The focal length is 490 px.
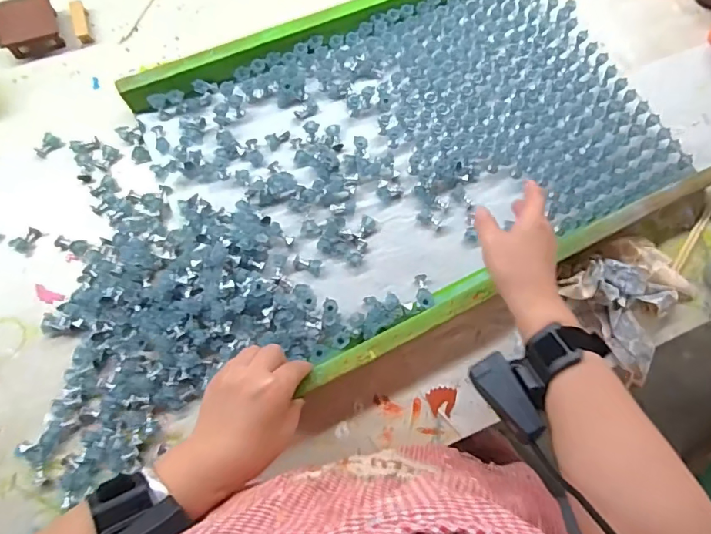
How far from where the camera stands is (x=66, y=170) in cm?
55.8

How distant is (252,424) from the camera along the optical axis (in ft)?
1.277

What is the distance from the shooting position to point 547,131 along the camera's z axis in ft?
1.952

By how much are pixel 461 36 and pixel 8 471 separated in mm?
691

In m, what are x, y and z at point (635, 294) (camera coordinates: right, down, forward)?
(0.319, 0.030, 0.542)

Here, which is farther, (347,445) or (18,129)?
(18,129)

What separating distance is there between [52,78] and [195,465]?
1.651 ft

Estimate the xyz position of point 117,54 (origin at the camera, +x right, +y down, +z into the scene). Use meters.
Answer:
(-0.298, -0.270, 0.613)

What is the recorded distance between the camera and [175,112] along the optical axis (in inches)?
22.82

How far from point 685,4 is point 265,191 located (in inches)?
26.80

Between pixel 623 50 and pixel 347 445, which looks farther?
pixel 623 50

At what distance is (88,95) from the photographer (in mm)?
592

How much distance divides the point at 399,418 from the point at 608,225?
0.320 metres

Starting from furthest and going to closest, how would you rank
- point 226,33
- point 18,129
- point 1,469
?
point 226,33 > point 18,129 > point 1,469

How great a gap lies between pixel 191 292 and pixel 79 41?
370mm

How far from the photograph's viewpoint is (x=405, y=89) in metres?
0.591

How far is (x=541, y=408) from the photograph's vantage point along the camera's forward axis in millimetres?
382

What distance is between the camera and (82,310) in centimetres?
51.5

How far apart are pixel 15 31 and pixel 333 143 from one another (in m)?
0.409

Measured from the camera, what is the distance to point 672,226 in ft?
1.887

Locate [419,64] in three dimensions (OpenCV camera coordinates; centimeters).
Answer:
(8.3, -26.0, 60.3)

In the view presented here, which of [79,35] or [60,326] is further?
[79,35]

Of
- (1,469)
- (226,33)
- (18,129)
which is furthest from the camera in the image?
(226,33)
